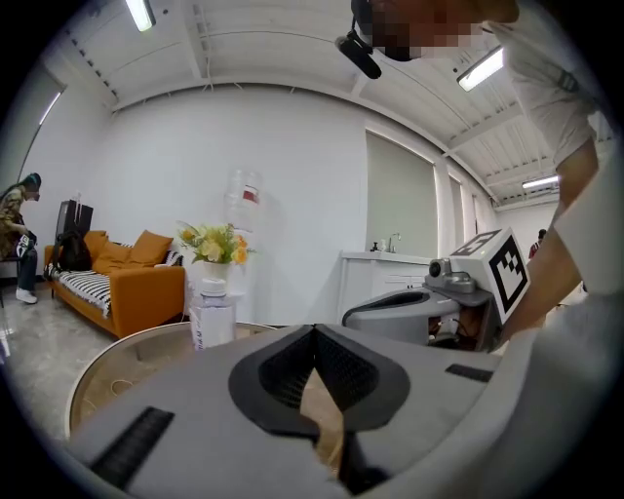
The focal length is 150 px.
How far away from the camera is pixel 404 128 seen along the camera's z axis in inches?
66.84

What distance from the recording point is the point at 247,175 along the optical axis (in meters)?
0.954

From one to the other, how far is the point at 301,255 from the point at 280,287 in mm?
337

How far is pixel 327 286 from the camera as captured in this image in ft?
4.333

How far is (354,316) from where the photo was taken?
0.126m

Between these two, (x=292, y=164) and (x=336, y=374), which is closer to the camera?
(x=336, y=374)

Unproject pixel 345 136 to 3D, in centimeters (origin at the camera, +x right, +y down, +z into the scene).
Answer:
(38.0, -130.4, 143.7)

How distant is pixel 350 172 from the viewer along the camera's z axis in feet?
4.666

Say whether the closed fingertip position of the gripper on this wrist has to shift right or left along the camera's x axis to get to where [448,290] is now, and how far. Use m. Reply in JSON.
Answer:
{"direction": "right", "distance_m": 0.130}

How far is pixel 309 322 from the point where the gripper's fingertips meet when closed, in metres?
1.316

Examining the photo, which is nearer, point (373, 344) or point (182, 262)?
point (373, 344)

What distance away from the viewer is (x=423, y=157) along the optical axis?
6.251ft

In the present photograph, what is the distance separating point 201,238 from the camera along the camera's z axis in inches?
12.63

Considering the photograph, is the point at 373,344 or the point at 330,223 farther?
the point at 330,223

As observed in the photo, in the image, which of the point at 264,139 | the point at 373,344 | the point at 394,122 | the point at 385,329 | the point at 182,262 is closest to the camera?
the point at 373,344

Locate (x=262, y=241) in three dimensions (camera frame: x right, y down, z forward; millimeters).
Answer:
(-425, -71, 1217)

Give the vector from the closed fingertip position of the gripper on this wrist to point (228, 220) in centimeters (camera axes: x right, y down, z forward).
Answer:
(-58.9, -25.3, 82.0)

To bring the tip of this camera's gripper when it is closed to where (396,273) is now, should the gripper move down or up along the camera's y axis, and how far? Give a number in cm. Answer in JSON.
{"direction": "down", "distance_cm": 11.1}

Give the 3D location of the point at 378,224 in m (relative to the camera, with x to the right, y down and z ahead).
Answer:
(0.751, -0.284, 1.580)

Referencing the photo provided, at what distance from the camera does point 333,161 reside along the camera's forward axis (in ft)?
4.550

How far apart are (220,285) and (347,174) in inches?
61.72

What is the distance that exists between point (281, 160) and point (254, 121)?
612mm

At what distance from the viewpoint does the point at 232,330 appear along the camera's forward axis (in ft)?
0.559

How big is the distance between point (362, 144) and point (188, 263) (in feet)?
7.233

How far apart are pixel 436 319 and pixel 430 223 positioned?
243.1cm

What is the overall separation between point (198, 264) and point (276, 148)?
130.6 centimetres

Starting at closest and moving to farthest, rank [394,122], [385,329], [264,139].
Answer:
[385,329]
[264,139]
[394,122]
